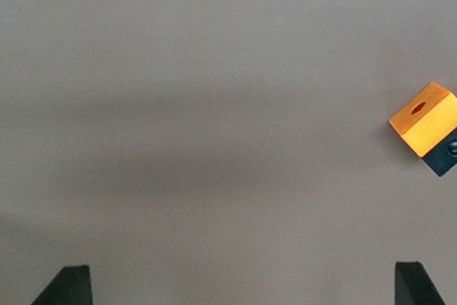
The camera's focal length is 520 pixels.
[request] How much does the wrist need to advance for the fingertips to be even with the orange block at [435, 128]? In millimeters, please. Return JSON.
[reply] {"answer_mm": 384}
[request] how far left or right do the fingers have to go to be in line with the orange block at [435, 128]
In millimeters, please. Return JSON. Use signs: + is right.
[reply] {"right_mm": 182}
